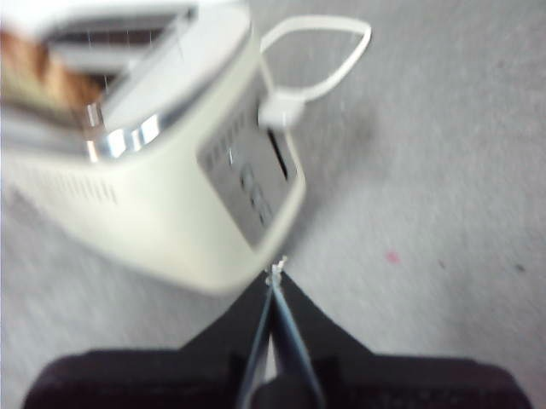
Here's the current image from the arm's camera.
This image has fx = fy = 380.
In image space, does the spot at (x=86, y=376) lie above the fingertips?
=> No.
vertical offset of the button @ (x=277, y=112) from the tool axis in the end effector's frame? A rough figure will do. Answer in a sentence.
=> The gripper's vertical error to the button @ (x=277, y=112), expressed in its own frame, is 4 centimetres up.
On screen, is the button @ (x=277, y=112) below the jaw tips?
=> No.
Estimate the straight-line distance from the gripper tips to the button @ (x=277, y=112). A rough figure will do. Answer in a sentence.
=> The distance from the fingertips to the button @ (x=277, y=112) is 15 centimetres.
